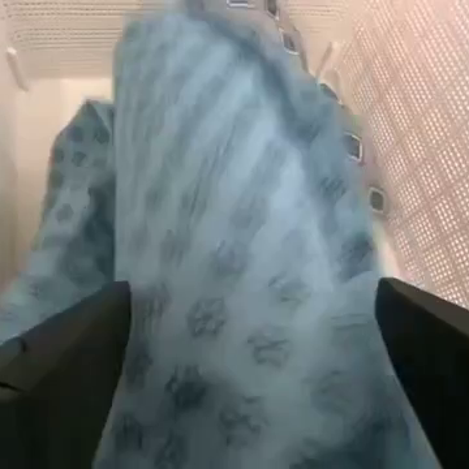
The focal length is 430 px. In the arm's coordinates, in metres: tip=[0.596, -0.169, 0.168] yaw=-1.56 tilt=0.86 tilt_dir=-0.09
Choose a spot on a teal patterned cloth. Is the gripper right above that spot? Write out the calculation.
Teal patterned cloth: pixel (214, 248)
Spot straight below the gripper: (266, 306)
Offset right in the image ≈ -0.014 m
Offset up in the image ≈ 0.012 m
Image right, in the arm's axes = (cos(yaw), sin(yaw)) = (cos(-1.56), sin(-1.56)) = (0.011, -1.000)
Image up, in the arm's axes = (-sin(yaw), cos(yaw)) = (1.000, 0.011)
Move = offset right × image right + offset up × image up = -0.014 × (0.011, -1.000) + 0.012 × (1.000, 0.011) = (0.012, 0.014) m
Goal = tip + move = (0.596, -0.169) + (0.012, 0.014) = (0.608, -0.155) m
Length of the move = √(0.012² + 0.014²) = 0.018 m
Lined up (within 0.02 m)? 0.018 < 0.02, so yes
